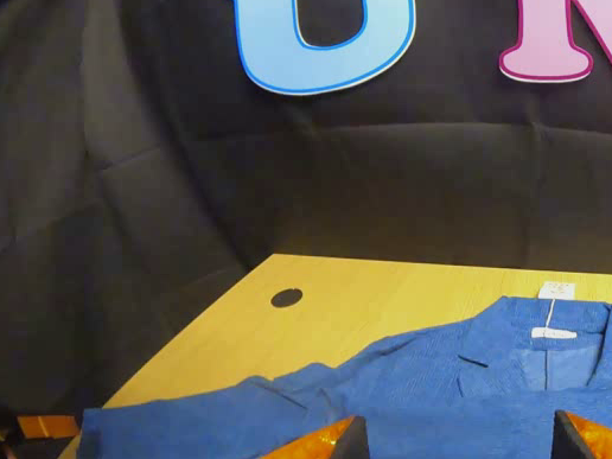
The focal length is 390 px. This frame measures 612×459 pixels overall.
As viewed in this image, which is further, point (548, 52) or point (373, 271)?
point (373, 271)

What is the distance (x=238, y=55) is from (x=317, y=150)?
0.241 m

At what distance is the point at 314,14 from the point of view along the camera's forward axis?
0.493 metres

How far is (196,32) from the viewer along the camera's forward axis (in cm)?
61.7

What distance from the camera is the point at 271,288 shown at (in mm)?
688

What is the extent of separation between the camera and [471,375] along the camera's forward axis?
0.346 m

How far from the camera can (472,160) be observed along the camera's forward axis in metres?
0.487

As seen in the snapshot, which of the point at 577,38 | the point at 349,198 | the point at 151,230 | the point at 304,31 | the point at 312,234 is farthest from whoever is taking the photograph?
the point at 151,230

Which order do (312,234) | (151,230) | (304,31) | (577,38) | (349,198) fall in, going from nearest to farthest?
(577,38) → (304,31) → (349,198) → (312,234) → (151,230)

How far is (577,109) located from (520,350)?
351 millimetres

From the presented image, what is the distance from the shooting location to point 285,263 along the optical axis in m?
0.778

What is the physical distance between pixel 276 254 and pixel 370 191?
309 mm

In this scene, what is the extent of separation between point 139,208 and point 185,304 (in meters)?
0.290

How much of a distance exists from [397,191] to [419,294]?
0.185m

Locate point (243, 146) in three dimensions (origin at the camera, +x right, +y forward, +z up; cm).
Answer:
(-12.5, 69.9, 17.3)

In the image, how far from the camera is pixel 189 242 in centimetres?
88.5

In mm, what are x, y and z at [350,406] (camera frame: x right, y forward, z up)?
(34, 352, -203)

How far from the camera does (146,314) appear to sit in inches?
34.95

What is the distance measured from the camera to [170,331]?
0.922 m

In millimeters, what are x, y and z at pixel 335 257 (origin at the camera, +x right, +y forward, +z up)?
(56, 744, -63)

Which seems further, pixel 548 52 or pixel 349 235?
pixel 349 235

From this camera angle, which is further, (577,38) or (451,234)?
(451,234)

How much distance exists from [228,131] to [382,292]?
43.9 cm
